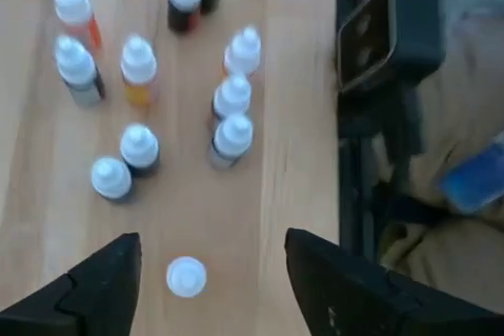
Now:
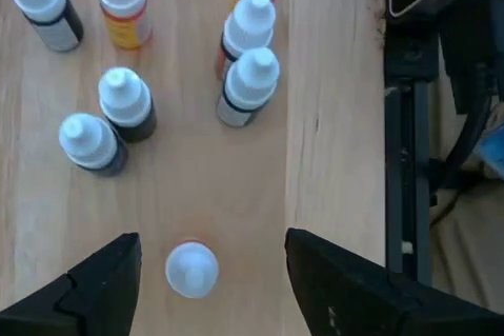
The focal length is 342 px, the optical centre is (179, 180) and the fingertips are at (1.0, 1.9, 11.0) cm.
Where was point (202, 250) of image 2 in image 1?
[194, 262]
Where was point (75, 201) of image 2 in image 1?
[94, 224]
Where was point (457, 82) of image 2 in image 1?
[387, 139]
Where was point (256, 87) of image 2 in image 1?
[236, 142]
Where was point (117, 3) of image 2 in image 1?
[135, 77]
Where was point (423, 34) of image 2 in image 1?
[365, 102]
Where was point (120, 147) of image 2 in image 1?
[132, 182]
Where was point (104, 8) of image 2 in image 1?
[125, 81]
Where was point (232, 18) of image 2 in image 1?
[219, 91]
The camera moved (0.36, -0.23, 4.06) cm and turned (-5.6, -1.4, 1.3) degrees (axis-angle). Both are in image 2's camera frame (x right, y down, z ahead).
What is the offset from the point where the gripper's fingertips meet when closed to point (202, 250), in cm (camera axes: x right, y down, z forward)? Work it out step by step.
Match in image 1: (194, 262)
Lens distortion: small
With the camera's turn undone = (194, 262) rotated by (5.6, 1.4, -1.3) degrees = (203, 227)
Shift in y = 227 - 250 = -23 px
Pixels from centre = 227 - 180 = 47 px
Depth = (focal length * move down - pixels from centre * move ahead) / shift = (342 * (-0.23) - 47 * 4.06) / (-23) = (-78.66 - 190.82) / (-23) = -269.48 / (-23) = 11.7 cm
Right of the camera = (x - centre x) * depth / focal length = (202 - 179) * 11.7 / 342 = 0.8 cm
Down from the camera = (y - centre y) * depth / focal length = (250 - 180) * 11.7 / 342 = 2.4 cm
From the fingertips = (right, down, depth) - fingertips = (0.8, 2.4, 11.7) - (1.0, 1.9, 11.0) = (-0.2, 0.5, 0.7) cm
Is that point where the fingertips would close? maybe
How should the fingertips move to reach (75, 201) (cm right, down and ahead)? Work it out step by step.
Match in image 1: (94, 224)
Lens distortion: small
With the camera's turn undone = (94, 224) rotated by (5.6, 1.4, -1.3) degrees = (104, 192)
Shift in x = 104 - 75 = 29 px
Pixels from centre = 104 - 179 = -75 px
Depth = (focal length * move right - pixels from centre * move ahead) / shift = (342 * 0.36 - (-75) * 4.06) / 29 = (123.12 - (-304.5)) / 29 = 427.62 / 29 = 14.7 cm
Right of the camera = (x - centre x) * depth / focal length = (75 - 179) * 14.7 / 342 = -4.5 cm
Down from the camera = (y - centre y) * depth / focal length = (201 - 180) * 14.7 / 342 = 0.9 cm
From the fingertips = (right, down, depth) - fingertips = (-4.5, 0.9, 14.7) - (1.0, 1.9, 11.0) = (-5.5, -1.0, 3.7) cm
Is that point where the fingertips would close? no
